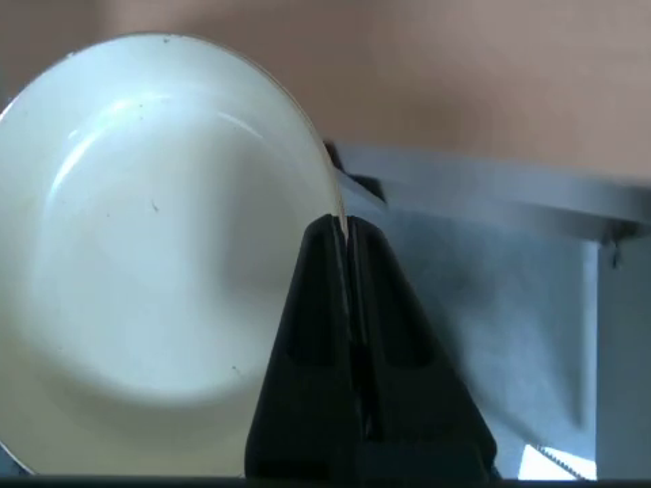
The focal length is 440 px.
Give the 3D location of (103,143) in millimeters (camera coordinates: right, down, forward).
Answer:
(-88, -40, 173)

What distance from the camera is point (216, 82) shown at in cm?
15.5

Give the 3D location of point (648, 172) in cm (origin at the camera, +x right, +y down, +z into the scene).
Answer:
(14.8, -3.3, 20.6)

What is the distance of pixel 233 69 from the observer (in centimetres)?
14.7

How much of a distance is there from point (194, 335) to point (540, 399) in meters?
0.904

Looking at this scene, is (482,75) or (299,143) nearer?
(299,143)

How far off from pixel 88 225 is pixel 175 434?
0.290 feet

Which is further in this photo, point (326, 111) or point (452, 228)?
point (452, 228)

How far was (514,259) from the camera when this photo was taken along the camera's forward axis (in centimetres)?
89.7

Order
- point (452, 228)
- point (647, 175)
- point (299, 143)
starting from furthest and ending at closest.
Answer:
point (452, 228)
point (647, 175)
point (299, 143)

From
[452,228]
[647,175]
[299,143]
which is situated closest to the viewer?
[299,143]

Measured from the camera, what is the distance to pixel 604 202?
52.9cm

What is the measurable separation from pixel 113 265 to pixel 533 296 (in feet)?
2.866

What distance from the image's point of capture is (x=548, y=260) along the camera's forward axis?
874mm

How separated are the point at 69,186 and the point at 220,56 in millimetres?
85

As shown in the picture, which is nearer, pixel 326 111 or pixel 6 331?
pixel 6 331

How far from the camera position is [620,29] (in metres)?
0.218

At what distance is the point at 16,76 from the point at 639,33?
42.6cm

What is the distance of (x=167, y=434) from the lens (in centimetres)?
16.3

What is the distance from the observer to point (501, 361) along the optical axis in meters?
0.914

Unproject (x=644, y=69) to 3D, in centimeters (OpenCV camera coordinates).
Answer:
(15.1, -8.2, 21.2)

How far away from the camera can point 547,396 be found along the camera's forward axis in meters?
0.882

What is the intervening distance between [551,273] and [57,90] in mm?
902
